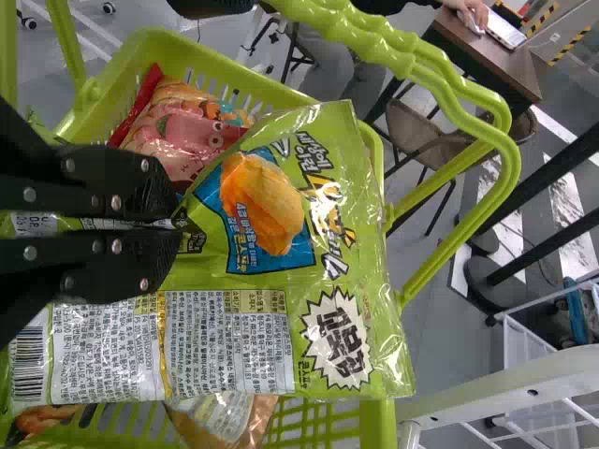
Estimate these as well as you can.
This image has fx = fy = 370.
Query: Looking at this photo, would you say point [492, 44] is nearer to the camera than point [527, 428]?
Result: yes
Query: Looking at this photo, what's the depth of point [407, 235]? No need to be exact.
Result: Maybe 2.0 meters.
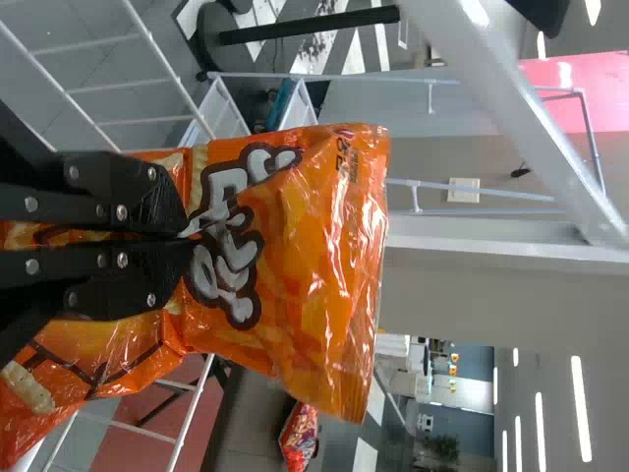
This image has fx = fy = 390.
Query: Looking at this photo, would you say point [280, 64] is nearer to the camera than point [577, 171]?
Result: no
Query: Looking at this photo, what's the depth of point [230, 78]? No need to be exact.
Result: Maybe 2.0 meters.
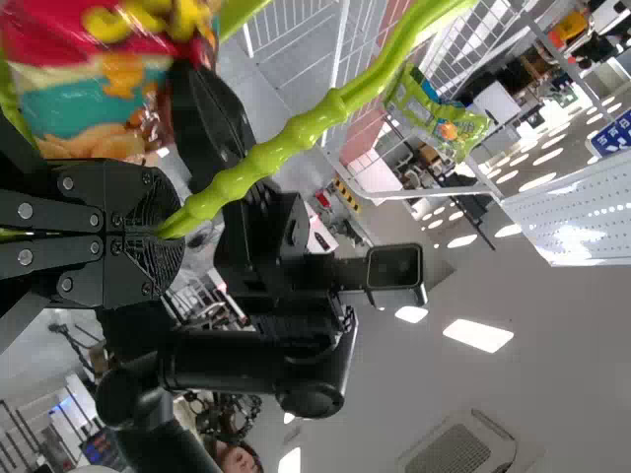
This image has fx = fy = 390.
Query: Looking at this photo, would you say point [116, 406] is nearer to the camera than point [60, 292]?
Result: no
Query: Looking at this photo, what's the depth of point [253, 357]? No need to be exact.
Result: Maybe 0.4 meters.
